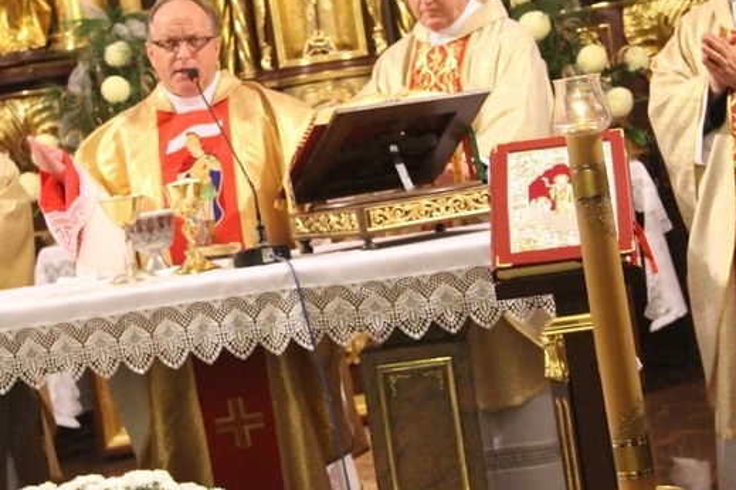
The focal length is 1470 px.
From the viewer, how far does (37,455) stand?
4.26 metres

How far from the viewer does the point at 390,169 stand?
3.77 metres

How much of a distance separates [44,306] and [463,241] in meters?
0.99

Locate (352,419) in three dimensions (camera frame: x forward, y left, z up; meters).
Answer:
(4.44, 0.05, -0.53)

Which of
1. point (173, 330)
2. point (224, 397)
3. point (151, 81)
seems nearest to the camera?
point (173, 330)

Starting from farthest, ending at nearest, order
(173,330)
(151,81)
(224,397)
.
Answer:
(151,81)
(224,397)
(173,330)

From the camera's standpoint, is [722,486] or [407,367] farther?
[722,486]

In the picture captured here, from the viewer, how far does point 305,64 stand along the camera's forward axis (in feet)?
21.9

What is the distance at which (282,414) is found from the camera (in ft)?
13.6

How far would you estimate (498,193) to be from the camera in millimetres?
3032

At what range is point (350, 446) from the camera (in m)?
4.34

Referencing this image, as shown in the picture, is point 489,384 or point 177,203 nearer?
point 177,203

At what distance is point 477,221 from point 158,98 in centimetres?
113

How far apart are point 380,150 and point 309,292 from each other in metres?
0.46

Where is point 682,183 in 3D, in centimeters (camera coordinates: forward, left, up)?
(443, -95, 19)

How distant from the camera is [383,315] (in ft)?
11.2

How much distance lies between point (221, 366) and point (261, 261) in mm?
636

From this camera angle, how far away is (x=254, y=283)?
3.42 meters

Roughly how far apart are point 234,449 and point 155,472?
1.03 metres

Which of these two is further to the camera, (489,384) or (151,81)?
(151,81)

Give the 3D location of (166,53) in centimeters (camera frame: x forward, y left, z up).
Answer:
(447, 61, 58)

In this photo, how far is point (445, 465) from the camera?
3.64m

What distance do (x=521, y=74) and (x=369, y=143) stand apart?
3.35 ft
